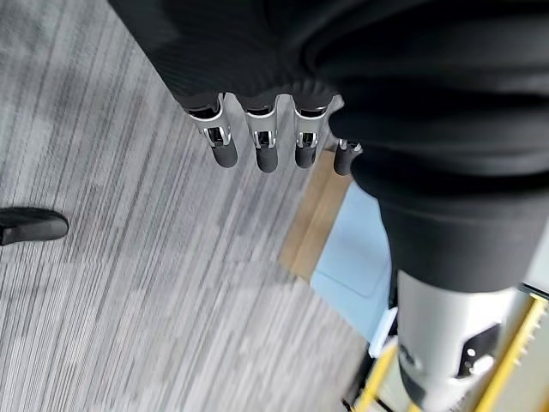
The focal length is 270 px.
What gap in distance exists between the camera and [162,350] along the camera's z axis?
0.737 m

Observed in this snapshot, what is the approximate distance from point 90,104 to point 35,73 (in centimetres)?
7.7

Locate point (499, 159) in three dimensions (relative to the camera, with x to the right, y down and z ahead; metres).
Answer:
(0.039, -0.011, 0.048)

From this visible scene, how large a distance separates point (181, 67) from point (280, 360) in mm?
1293

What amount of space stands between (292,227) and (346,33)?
0.849 metres

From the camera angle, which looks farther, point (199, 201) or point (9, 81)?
point (199, 201)

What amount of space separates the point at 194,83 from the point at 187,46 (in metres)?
0.015

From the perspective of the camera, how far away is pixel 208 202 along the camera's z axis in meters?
0.659

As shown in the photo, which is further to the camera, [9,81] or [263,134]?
[9,81]

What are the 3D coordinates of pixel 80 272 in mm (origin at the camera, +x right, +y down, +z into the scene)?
(-406, 104, 547)

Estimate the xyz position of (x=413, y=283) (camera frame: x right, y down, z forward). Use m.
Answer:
(0.035, 0.016, 0.071)

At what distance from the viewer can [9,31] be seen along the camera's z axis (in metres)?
0.370

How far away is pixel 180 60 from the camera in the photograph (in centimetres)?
7.7

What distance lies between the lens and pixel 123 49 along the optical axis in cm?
45.1

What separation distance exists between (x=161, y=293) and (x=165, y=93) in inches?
18.07

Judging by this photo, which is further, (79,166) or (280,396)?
(280,396)

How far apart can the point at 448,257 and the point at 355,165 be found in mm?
32

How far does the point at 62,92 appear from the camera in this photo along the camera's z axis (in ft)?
1.409

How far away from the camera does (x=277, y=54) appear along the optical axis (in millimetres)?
69

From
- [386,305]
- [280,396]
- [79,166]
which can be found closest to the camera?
[79,166]

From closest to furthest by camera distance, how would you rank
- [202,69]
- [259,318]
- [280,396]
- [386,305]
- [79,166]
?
[202,69]
[79,166]
[386,305]
[259,318]
[280,396]

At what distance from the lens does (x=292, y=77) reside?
0.255 feet

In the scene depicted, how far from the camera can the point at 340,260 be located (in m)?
0.772
